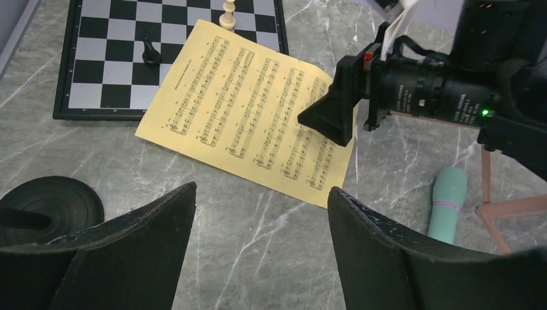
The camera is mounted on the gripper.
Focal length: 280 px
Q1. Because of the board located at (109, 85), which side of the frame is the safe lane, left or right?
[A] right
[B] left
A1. [A]

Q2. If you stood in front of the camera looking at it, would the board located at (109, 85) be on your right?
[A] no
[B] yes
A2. [B]

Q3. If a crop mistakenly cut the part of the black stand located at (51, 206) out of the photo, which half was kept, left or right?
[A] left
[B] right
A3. [B]

